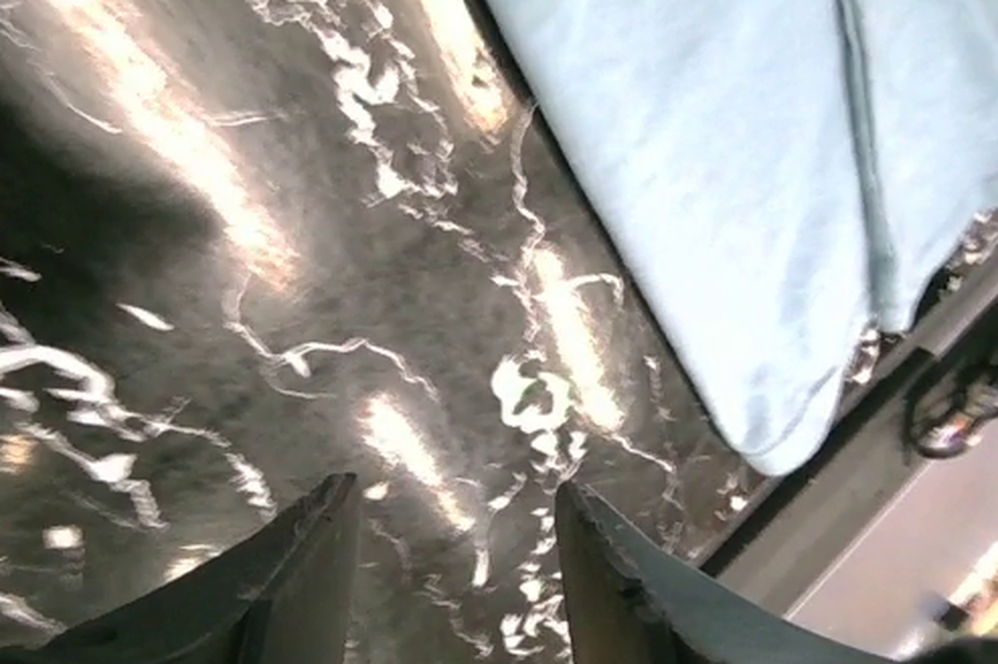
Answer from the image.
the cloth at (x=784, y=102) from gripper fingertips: 20.6 cm.
